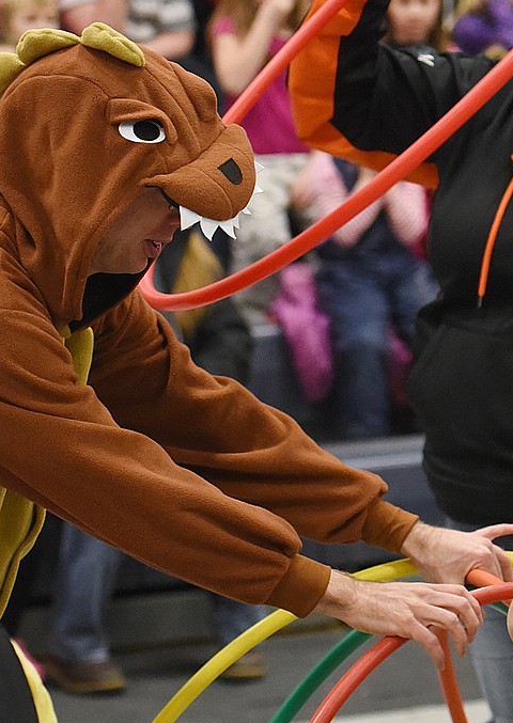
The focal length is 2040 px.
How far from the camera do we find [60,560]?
19.0ft

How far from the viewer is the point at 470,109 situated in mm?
3162

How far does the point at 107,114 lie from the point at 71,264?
0.18 m

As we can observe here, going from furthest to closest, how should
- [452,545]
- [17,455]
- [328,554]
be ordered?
1. [328,554]
2. [452,545]
3. [17,455]

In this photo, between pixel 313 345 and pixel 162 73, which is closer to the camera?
pixel 162 73

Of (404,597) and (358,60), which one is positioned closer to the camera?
(404,597)

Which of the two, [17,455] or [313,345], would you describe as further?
[313,345]

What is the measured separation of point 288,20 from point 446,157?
3311mm

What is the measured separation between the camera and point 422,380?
3.45m

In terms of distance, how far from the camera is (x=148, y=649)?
6126 millimetres

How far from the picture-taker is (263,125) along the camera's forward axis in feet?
22.3

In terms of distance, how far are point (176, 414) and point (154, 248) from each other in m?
0.40

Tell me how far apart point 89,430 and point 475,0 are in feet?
16.9

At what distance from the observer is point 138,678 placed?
5847 millimetres

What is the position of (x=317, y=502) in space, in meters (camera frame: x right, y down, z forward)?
(0.09, 0.21, 2.96)

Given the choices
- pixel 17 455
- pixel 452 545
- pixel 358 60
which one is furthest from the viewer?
pixel 358 60

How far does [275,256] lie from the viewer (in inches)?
126

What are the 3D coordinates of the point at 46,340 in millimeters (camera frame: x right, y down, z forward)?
(-251, -25, 2462)

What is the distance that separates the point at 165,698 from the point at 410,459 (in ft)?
4.01

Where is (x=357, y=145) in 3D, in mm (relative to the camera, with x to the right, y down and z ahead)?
(178, -378, 3599)

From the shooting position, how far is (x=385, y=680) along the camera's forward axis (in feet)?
19.2

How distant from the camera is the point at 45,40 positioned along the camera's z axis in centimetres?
256

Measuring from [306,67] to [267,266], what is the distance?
1.31 ft
